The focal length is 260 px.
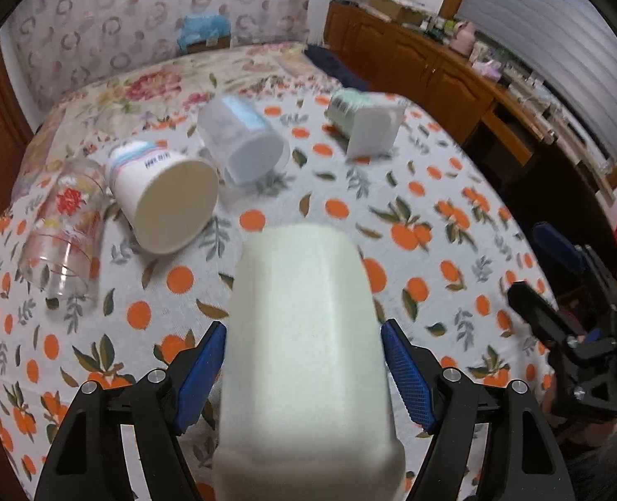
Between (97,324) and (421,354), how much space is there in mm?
208

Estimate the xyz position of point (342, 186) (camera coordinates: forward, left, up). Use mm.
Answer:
(229, -31, 59)

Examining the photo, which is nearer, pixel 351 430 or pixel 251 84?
pixel 351 430

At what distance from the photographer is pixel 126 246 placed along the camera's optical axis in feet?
0.554

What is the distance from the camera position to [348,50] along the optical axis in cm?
148.3

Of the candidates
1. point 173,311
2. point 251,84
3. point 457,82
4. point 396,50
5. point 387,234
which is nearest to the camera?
point 173,311

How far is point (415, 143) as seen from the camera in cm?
28.9

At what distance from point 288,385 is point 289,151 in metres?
0.217

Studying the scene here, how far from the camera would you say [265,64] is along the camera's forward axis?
88.5cm

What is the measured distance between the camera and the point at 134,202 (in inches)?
4.77

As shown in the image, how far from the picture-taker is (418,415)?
65 millimetres

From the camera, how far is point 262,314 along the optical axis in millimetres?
95

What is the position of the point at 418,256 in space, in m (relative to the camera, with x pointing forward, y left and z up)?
(0.208, -0.096, -0.004)

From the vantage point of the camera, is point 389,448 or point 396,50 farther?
point 396,50

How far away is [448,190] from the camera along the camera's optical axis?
25.9cm

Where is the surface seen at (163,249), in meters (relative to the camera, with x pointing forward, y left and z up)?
(0.157, 0.101, 0.001)

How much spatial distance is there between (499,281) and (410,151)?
7.23 inches

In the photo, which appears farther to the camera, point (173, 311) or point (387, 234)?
point (387, 234)

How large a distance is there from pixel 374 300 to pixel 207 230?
0.453ft

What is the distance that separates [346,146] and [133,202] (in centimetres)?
21.4

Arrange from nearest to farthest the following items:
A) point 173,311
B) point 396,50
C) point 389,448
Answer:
1. point 389,448
2. point 173,311
3. point 396,50

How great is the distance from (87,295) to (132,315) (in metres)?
0.052

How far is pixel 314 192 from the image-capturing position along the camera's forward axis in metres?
0.220
